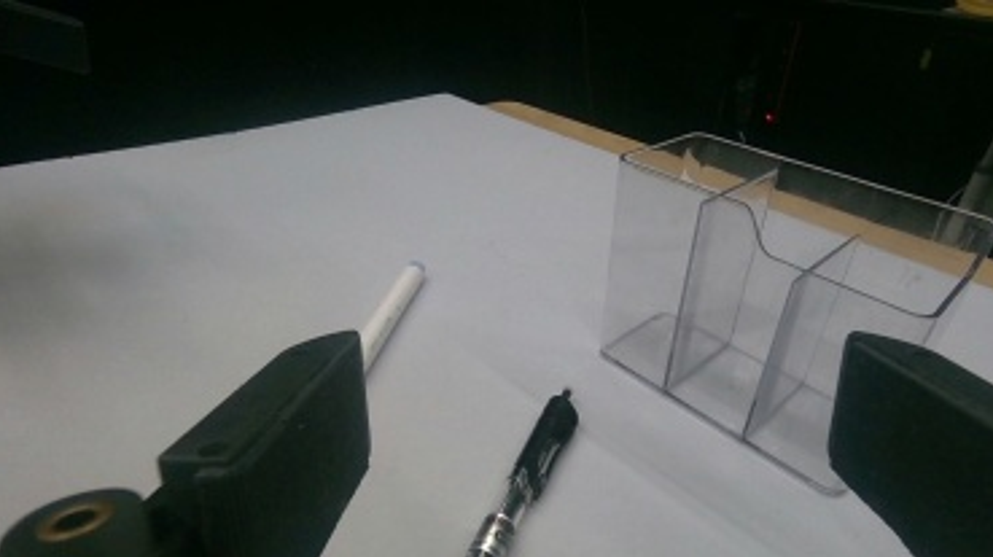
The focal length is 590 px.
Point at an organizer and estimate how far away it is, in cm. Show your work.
Location: (846, 251)
Endpoints: (683, 403), (825, 171)
Size in the image = sqrt((825 - 683)**2 + (403 - 171)**2) = 272 px
Real size ~ 11.4 cm
Depth = focal length * real size / size in the image = 590 * 11.4 / 272 = 24.7 cm
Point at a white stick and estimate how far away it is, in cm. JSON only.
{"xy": [383, 321], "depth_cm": 29.6}
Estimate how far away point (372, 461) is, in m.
0.233
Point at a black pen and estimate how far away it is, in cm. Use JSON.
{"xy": [558, 423], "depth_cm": 24.3}
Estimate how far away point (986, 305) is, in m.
0.357
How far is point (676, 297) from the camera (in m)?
0.245
